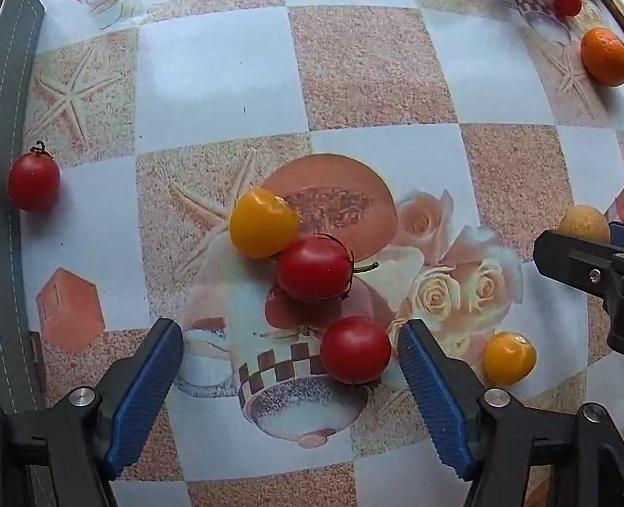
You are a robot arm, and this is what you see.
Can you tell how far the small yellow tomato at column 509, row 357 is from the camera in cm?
12.0 cm
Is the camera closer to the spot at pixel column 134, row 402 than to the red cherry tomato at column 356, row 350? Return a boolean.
True
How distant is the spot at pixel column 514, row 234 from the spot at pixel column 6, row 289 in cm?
20.5 cm
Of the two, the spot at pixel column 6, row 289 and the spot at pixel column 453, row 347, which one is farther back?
The spot at pixel column 453, row 347
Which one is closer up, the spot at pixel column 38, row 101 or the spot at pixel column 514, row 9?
The spot at pixel column 38, row 101
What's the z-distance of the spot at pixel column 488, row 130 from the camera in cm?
14.3 cm
